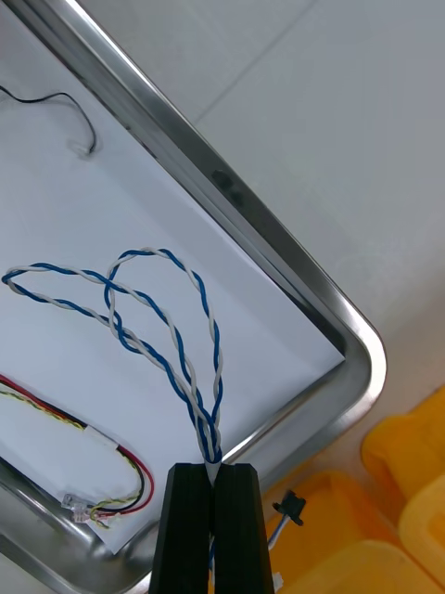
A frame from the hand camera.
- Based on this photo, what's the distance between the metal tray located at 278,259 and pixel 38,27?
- 0.173 m.
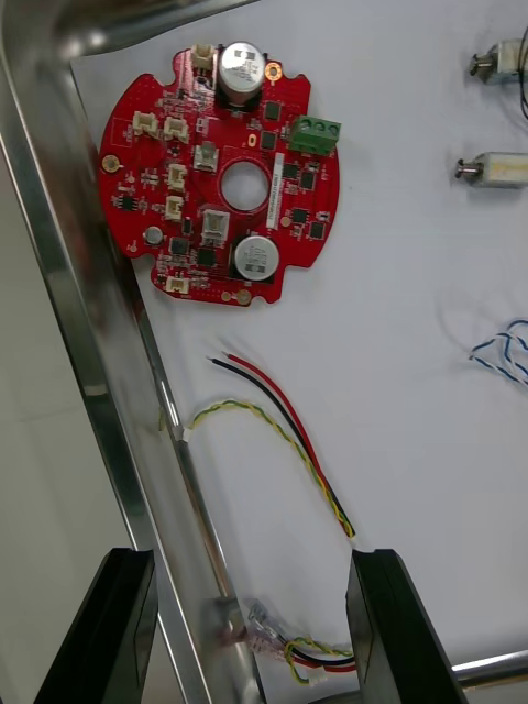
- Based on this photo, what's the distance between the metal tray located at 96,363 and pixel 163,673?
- 0.161 m.
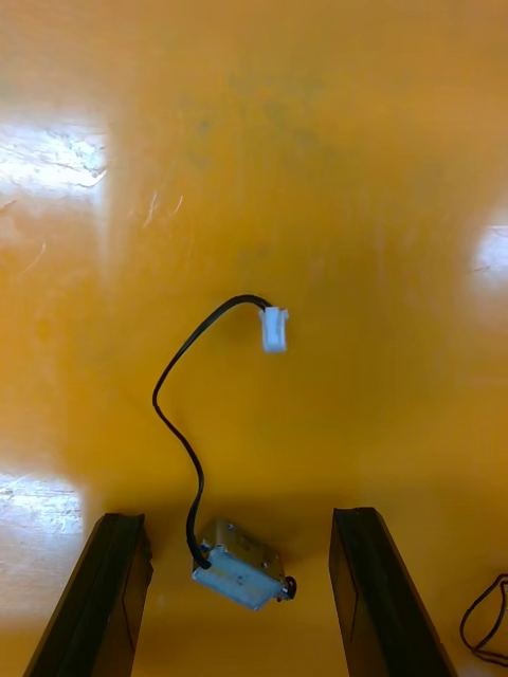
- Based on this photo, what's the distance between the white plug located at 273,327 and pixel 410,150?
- 0.046 m.
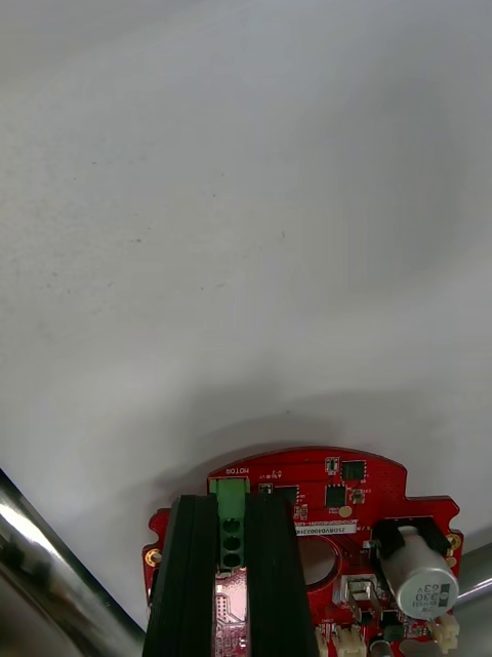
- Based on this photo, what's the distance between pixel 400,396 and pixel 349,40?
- 0.090 m.
